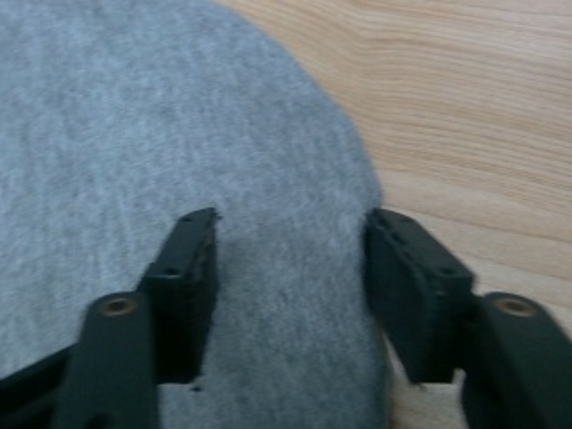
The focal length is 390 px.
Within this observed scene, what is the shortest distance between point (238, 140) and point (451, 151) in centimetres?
7.0

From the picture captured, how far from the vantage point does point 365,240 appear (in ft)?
0.32

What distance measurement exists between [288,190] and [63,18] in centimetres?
11.1

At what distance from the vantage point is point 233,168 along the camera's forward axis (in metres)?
0.12

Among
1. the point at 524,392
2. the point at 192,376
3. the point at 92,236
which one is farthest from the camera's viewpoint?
the point at 92,236

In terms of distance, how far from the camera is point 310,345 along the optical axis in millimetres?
88

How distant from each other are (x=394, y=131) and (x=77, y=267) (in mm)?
105

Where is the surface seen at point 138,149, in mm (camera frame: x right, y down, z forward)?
(-47, -21, 122)

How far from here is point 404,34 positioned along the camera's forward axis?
0.15 metres

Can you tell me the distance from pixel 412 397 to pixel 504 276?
5.1 cm

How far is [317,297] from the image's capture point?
0.299 feet

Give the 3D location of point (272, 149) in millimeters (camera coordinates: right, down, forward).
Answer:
(-4, -21, 123)

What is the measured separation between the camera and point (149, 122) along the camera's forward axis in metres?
0.12

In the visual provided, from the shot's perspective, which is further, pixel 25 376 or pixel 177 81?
pixel 177 81

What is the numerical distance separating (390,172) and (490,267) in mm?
41

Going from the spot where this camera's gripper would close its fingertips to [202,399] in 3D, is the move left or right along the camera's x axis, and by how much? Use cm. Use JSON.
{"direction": "left", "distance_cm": 1.9}

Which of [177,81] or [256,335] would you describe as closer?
[256,335]

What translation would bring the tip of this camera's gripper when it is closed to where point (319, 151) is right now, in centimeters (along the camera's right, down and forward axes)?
(0.9, -2.9, 1.1)

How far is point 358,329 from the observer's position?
0.09 m

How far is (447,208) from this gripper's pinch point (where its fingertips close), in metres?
0.05

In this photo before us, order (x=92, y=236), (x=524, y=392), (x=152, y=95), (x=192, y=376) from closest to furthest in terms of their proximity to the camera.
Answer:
(x=524, y=392), (x=192, y=376), (x=92, y=236), (x=152, y=95)

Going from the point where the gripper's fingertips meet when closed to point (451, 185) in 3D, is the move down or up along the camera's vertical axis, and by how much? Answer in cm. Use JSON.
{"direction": "up", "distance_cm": 1.8}

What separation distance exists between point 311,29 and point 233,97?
0.144ft

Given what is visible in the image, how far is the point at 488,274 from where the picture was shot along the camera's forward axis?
0.12 m

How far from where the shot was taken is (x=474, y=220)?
12.4 cm

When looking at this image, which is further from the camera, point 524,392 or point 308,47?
point 308,47

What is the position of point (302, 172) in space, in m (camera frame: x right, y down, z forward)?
(0.004, -0.011, 0.105)
